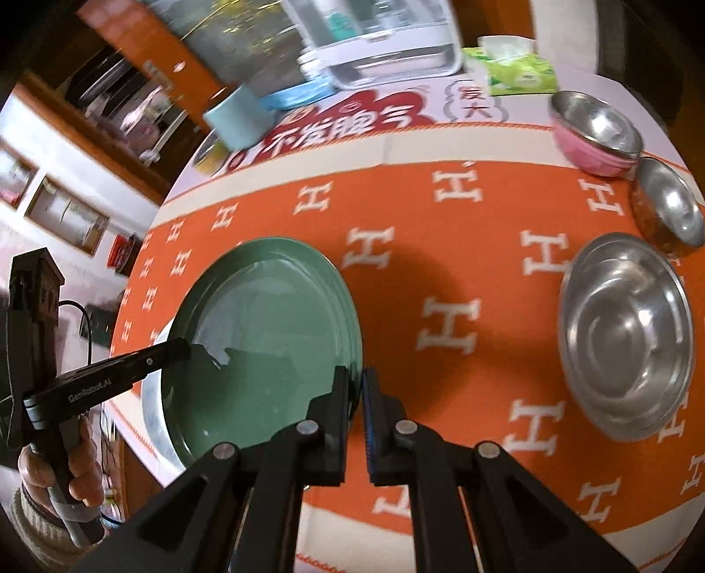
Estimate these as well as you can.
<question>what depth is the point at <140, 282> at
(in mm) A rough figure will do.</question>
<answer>467</answer>
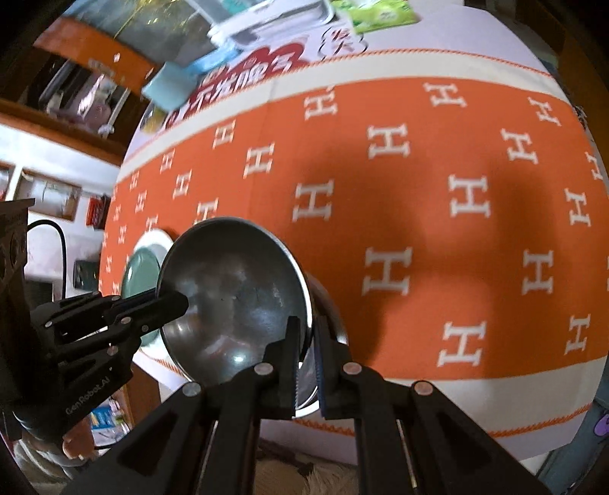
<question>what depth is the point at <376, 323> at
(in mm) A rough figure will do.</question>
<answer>216</answer>
